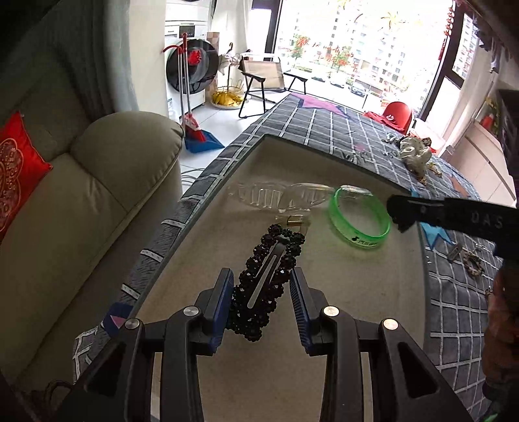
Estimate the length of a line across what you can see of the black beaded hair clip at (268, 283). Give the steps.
Actual span ≈ 2.8 cm
Edges: (242, 271), (283, 290)
Span in pixels = √((283 - 242)² + (290 - 271)²) = 45 px
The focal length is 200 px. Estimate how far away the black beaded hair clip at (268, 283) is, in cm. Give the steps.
Distance from the camera = focal length × actual span / span in pixels = 200 × 2.8 / 45 = 12.4 cm
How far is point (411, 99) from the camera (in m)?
1.35
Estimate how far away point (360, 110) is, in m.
1.70
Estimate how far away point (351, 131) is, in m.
0.37
